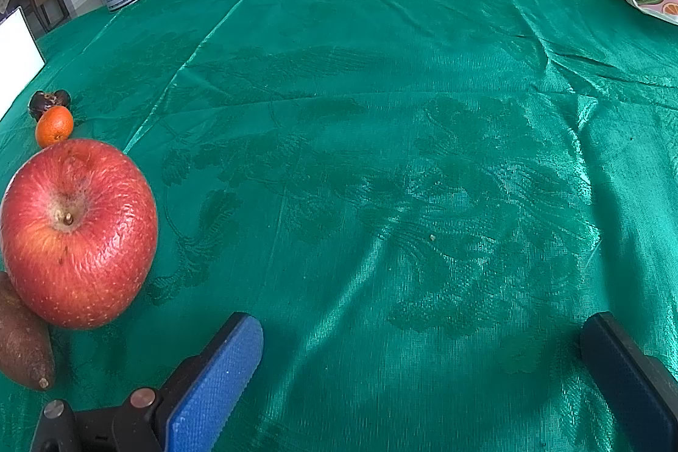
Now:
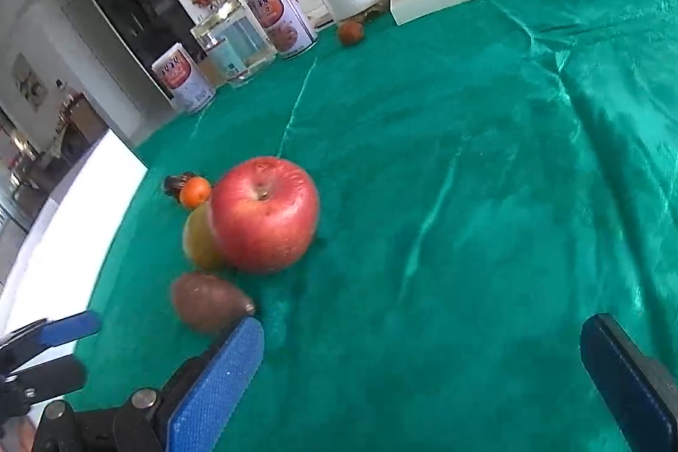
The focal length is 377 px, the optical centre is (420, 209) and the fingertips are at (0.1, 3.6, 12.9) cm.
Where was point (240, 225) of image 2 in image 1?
[25, 270]
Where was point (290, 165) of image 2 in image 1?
[123, 166]
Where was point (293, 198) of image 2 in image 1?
[106, 239]
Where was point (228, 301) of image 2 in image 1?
[22, 356]
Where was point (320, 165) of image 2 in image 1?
[193, 149]
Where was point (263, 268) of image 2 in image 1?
[67, 329]
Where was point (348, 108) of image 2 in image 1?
[269, 65]
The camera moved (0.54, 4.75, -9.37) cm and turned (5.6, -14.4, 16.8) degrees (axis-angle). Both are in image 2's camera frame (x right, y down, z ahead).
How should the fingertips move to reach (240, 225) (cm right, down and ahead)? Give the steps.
In image 1: (25, 270)
Lens distortion: too large to triangulate
Estimated depth ~ 18.4 cm
Right of the camera ~ -9.6 cm
Down from the camera ~ 0.9 cm
From the fingertips = (right, down, depth) - fingertips = (-9.6, 0.9, 18.4) - (0.1, 3.6, 12.9) = (-9.7, -2.7, 5.5) cm
Between the fingers? no
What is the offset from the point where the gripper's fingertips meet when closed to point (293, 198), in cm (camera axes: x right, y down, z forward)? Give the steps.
In image 1: (106, 239)
Lens distortion: too large to triangulate
Estimated depth ~ 19.7 cm
Right of the camera ~ -6.9 cm
Down from the camera ~ -0.6 cm
From the fingertips = (right, down, depth) - fingertips = (-6.9, -0.6, 19.7) - (0.1, 3.6, 12.9) = (-7.0, -4.2, 6.8) cm
Between the fingers? no
